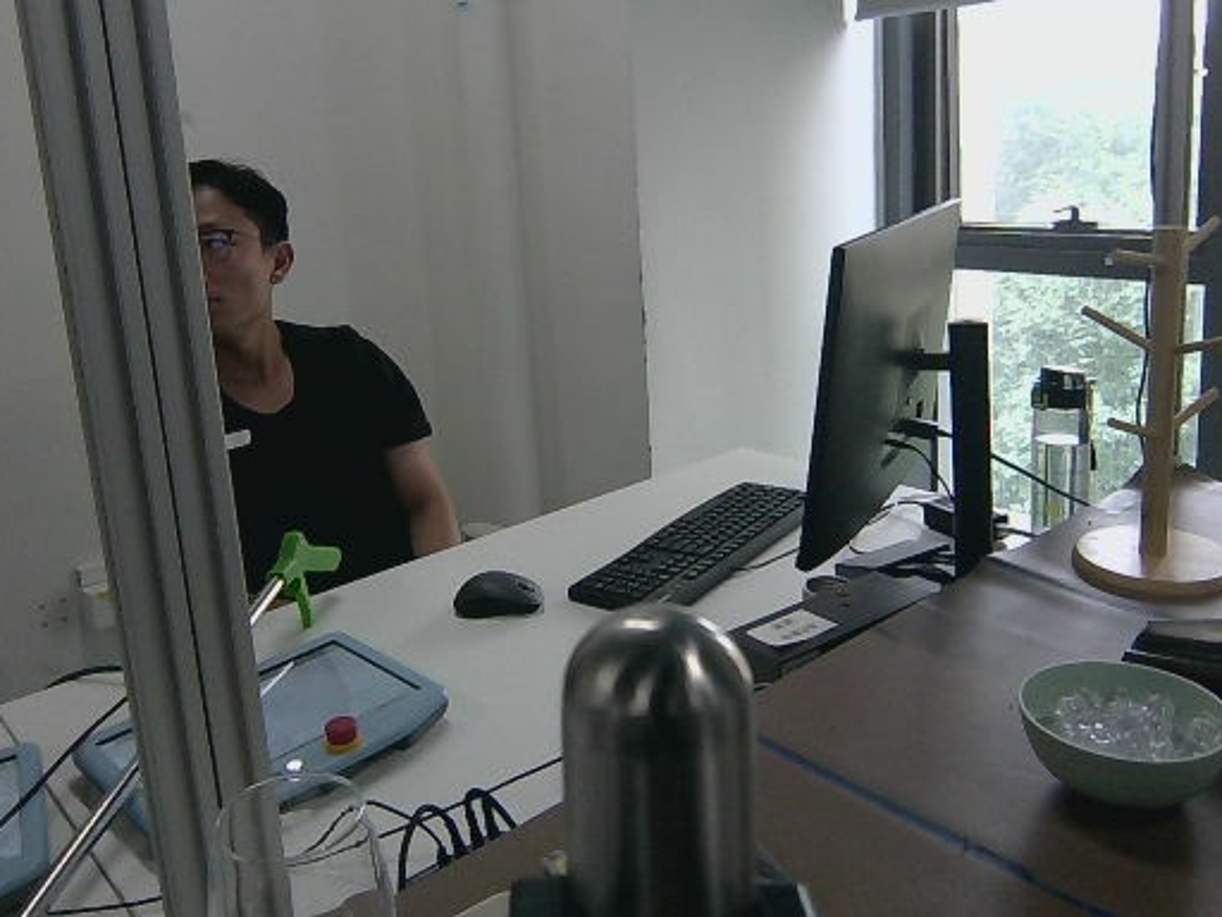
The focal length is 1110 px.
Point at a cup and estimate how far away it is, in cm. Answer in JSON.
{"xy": [292, 844], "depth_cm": 45.8}
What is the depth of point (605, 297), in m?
2.548
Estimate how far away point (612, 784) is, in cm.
14.1
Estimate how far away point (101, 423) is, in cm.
53.3
